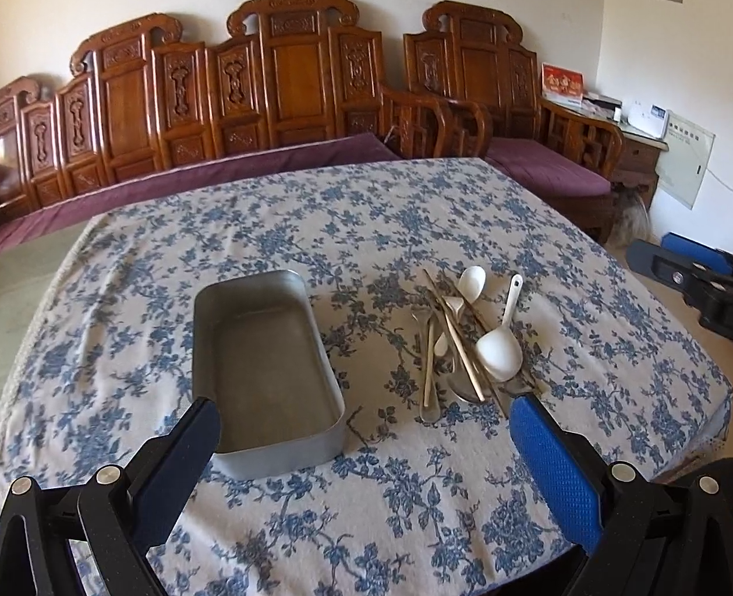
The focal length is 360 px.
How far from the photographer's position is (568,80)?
139.1 cm

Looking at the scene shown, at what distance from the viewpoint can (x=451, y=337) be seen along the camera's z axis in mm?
373

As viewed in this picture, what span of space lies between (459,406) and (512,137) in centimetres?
158.6

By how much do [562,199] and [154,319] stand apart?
1199 millimetres

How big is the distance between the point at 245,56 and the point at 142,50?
0.439 meters

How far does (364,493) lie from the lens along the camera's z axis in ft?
0.851

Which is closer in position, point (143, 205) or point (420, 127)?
point (143, 205)

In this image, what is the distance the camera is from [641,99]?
1.248m

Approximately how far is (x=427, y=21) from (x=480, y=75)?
13.51 inches

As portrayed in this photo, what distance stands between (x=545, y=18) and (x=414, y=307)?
188.1 cm

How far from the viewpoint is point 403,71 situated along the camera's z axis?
4.337 feet

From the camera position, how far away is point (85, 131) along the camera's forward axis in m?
1.014

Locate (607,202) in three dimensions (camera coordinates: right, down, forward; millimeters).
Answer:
(939, -371, 1130)

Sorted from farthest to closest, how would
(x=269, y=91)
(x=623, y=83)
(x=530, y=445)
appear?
(x=623, y=83)
(x=269, y=91)
(x=530, y=445)

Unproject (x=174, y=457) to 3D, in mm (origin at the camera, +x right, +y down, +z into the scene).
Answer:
(-53, 44, 81)

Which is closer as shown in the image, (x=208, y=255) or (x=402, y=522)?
(x=402, y=522)

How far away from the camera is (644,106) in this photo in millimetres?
1231

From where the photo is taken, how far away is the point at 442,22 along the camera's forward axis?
1.206 metres

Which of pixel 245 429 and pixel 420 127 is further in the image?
pixel 420 127

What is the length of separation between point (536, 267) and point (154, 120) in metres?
1.402

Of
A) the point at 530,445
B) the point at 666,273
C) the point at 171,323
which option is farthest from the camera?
the point at 171,323

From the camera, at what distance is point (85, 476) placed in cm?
23.2

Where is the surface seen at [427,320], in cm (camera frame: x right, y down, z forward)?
(7.0, 2.6, 40.8)
